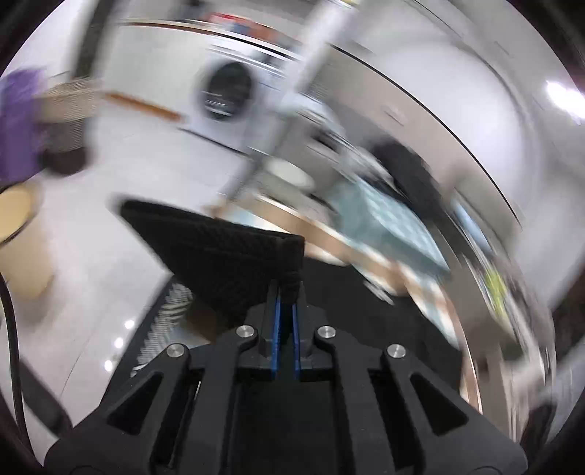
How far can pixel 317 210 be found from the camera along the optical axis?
1.658 metres

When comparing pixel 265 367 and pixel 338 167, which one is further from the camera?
pixel 338 167

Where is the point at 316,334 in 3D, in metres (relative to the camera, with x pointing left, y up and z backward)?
(-0.011, -0.038, -0.075)

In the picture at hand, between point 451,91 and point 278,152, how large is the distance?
206.0 cm

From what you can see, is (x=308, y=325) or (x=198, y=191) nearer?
(x=308, y=325)

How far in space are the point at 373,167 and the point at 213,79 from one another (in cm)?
154.7

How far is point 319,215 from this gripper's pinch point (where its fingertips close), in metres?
1.513

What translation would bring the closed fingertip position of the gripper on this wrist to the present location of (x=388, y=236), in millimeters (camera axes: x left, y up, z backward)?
(-513, -1, -910)

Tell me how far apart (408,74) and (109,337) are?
9.446ft

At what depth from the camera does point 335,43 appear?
1587 millimetres

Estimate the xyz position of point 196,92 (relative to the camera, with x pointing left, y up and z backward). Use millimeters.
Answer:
(812, 1241, -1664)

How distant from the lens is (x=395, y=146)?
66.73 inches

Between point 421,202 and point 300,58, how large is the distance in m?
1.505

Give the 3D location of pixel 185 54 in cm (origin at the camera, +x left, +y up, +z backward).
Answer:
(97.2, 169.2, -151.9)

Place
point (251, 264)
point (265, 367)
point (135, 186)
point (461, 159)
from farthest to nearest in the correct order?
point (461, 159) → point (135, 186) → point (251, 264) → point (265, 367)

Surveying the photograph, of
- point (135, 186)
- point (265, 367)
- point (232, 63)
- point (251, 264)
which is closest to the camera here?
point (265, 367)

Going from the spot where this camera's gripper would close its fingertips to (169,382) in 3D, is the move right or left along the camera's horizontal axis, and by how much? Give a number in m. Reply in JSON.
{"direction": "left", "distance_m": 0.034}

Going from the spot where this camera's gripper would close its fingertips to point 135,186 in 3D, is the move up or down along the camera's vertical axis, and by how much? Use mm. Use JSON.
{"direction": "up", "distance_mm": 279}

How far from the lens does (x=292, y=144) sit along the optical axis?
1601 millimetres

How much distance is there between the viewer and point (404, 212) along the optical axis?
144.8 cm

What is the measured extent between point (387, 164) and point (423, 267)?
890mm

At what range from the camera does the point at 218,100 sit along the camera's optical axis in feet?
5.547

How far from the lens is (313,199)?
177.5cm

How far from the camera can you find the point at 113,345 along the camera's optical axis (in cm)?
49.8

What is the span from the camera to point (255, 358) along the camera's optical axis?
66 millimetres

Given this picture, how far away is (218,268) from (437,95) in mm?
2687
